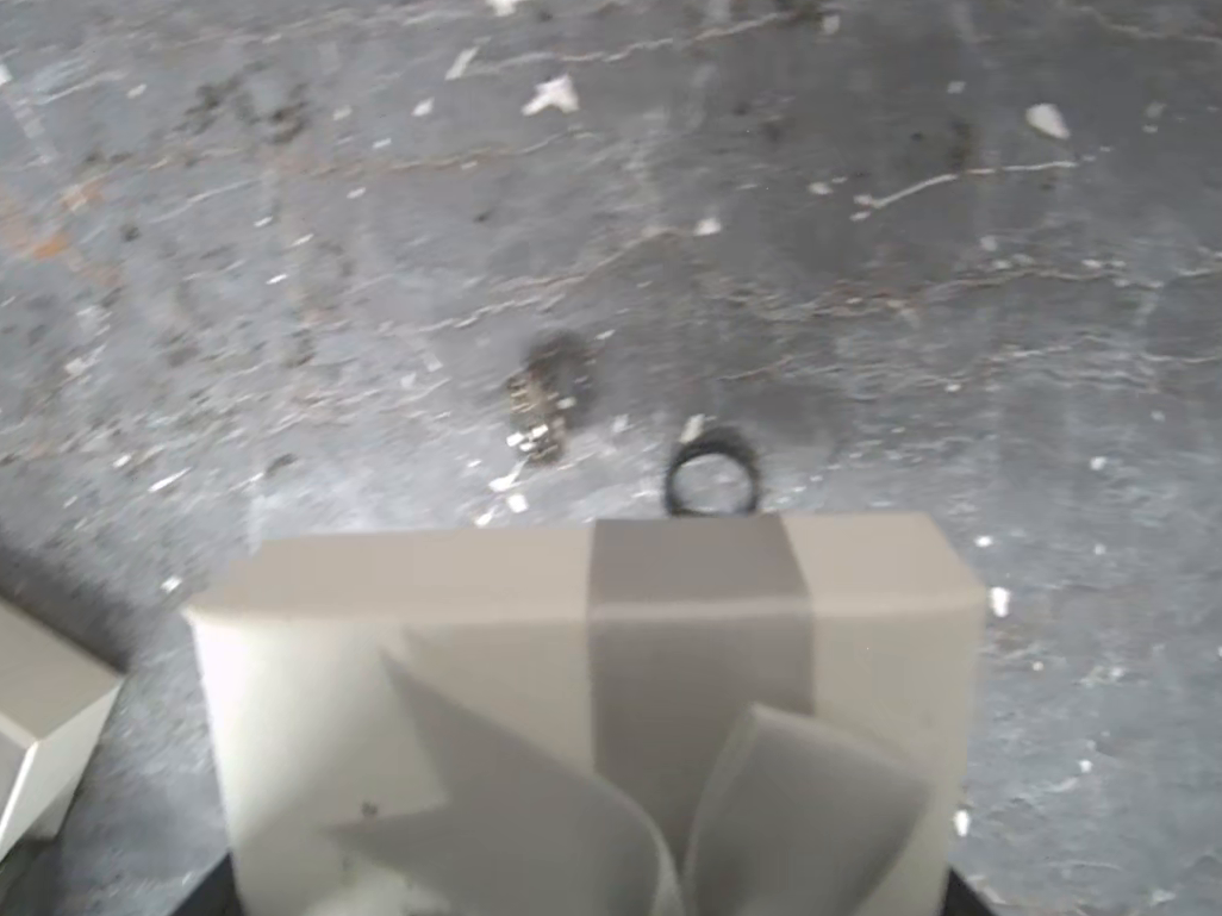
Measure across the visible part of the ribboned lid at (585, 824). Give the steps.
Real span ≈ 6.9 cm
Endpoints: (226, 824), (960, 824)
Apparent span = 960 − 226 = 734 px
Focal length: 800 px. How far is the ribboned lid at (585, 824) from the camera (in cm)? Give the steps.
Depth = focal length × real span ÷ apparent span = 800 × 6.9 ÷ 734 = 7.5 cm
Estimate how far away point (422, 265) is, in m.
0.198
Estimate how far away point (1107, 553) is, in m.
0.194
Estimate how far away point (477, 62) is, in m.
0.189
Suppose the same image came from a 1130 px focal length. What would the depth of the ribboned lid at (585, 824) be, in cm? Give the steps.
Depth = focal length × real span ÷ apparent span = 1130 × 6.9 ÷ 734 = 10.6 cm
